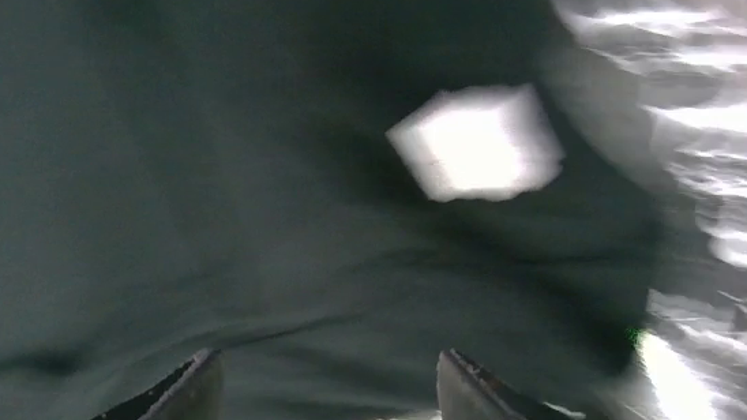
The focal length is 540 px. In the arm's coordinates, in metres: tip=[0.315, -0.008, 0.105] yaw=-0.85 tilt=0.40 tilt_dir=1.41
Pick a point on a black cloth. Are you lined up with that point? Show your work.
Black cloth: at (149, 169)
Where the gripper would land: (388, 222)
Error right in the picture ≈ -0.112 m
Error up in the picture ≈ 0.012 m
Picture right, in the arm's axes = (cos(yaw), sin(yaw)) = (cos(-0.85), sin(-0.85)) = (0.660, -0.751)
Picture up, in the arm's axes = (-sin(yaw), cos(yaw)) = (0.751, 0.660)
Move = error right × picture right + error up × picture up = -0.112 × (0.660, -0.751) + 0.012 × (0.751, 0.660) = (-0.065, 0.092) m
New position = tip + move = (0.315, -0.008) + (-0.065, 0.092) = (0.250, 0.084) m
Length of the move = √((-0.065)² + 0.092²) = 0.113 m
Lined up (within 0.02 m)? 0.113 ≥ 0.02, so no
